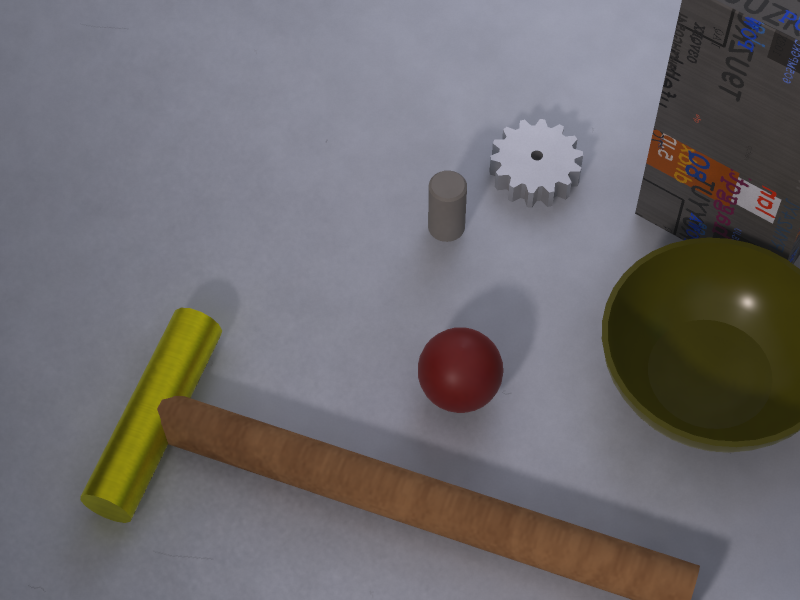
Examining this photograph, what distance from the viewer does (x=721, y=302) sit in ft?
2.621

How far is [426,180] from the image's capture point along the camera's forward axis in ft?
2.798

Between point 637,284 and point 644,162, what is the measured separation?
0.340 ft

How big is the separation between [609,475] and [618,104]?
233 mm

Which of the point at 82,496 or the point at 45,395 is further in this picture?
the point at 45,395

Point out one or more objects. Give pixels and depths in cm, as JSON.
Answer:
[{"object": "gear", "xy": [536, 163], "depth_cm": 84.1}, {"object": "bowl", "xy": [708, 343], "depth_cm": 79.3}]

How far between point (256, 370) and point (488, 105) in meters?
0.212

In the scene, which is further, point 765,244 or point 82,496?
point 765,244

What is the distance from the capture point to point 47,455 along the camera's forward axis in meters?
0.768

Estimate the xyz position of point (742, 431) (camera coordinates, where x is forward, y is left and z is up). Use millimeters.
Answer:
(763, -170, -65)

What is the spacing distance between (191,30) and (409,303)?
229mm

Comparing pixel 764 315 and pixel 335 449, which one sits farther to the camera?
pixel 764 315

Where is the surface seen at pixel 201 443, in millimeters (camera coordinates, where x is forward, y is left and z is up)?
(748, 97, -70)

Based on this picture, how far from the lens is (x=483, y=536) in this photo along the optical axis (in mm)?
722

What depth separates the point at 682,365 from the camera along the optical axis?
0.787 metres

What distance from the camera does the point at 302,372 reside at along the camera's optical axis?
31.14 inches

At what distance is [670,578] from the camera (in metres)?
0.705

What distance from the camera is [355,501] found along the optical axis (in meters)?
0.736
